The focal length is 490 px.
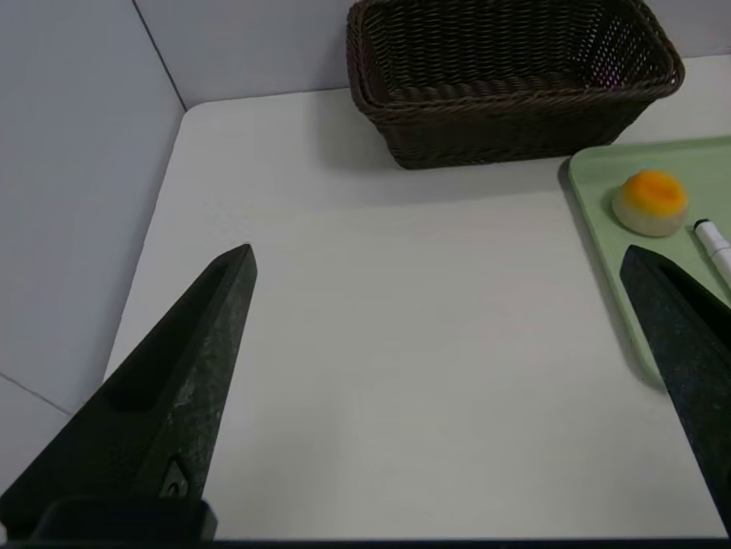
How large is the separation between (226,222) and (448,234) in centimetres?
22.0

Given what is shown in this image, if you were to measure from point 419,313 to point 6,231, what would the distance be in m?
0.301

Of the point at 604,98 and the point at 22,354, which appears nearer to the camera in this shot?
the point at 22,354

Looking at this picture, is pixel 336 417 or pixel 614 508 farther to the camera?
pixel 336 417

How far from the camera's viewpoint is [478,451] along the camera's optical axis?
338mm

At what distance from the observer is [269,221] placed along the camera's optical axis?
489 millimetres

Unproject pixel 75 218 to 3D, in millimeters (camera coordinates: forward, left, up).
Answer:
(416, 237, 46)

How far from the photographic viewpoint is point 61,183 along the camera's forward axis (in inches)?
15.77

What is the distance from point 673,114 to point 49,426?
0.654 meters

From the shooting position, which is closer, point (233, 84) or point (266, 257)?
point (266, 257)

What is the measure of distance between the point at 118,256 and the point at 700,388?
1.578 ft

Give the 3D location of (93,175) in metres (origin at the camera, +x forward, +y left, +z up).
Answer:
(0.443, 0.238, 0.087)

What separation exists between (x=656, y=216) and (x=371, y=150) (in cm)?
28.6

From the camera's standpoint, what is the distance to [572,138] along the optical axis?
47.4 centimetres

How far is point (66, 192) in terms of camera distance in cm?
40.8

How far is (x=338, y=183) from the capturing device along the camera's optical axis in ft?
1.667

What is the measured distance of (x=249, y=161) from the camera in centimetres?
54.6

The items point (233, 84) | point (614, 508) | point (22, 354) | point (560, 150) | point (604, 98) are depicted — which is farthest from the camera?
point (233, 84)

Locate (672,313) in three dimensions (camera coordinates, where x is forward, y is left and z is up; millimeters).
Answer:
(96, -63, -8)

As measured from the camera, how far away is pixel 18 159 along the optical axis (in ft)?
1.182

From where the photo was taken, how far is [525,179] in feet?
1.564

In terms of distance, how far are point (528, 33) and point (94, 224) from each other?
49.4 cm

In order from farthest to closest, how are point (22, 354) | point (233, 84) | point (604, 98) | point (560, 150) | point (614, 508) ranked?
1. point (233, 84)
2. point (560, 150)
3. point (604, 98)
4. point (22, 354)
5. point (614, 508)
